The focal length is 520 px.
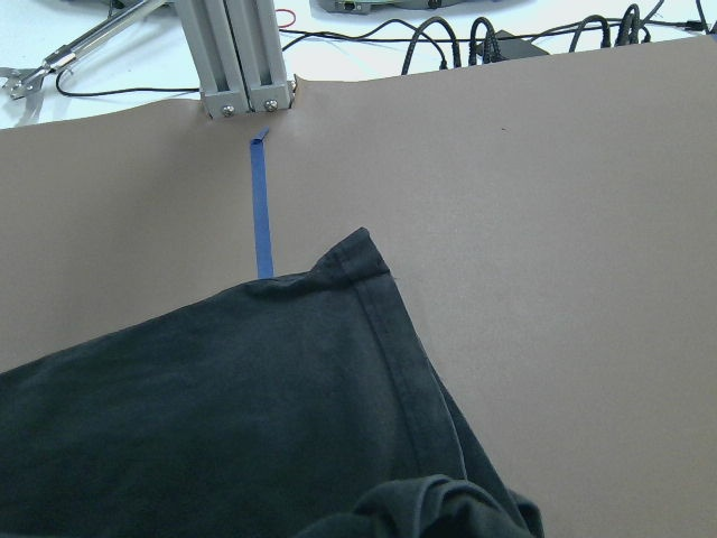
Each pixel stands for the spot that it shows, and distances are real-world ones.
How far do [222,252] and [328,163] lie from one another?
0.336 ft

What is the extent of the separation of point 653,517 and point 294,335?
0.650 ft

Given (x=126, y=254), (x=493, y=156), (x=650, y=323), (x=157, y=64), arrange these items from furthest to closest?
(x=157, y=64) > (x=493, y=156) > (x=126, y=254) > (x=650, y=323)

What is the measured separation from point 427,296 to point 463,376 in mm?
54

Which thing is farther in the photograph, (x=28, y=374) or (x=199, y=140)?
(x=199, y=140)

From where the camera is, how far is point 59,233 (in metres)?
0.349

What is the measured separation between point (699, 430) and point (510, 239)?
14.5 cm

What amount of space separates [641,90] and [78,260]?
1.424 feet

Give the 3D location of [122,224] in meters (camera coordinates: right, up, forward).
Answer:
(-0.161, 0.029, 0.352)

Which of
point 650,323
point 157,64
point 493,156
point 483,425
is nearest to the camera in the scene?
point 483,425

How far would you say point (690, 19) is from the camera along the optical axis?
2.119 feet

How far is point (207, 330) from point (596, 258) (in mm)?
240

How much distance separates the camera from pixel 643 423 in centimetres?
26.5

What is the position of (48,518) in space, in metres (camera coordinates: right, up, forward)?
(-0.147, -0.119, 0.244)

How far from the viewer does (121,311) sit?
31.5 centimetres

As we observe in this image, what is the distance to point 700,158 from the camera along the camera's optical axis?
1.205ft

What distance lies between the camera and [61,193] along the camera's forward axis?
36.9 cm

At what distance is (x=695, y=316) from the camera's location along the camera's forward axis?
298 millimetres

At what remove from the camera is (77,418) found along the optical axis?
0.886ft

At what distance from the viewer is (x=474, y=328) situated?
0.300 m

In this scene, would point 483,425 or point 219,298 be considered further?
point 219,298

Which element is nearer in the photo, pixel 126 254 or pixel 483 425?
pixel 483 425

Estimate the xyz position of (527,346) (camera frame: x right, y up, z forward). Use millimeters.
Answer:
(94, -45, 292)
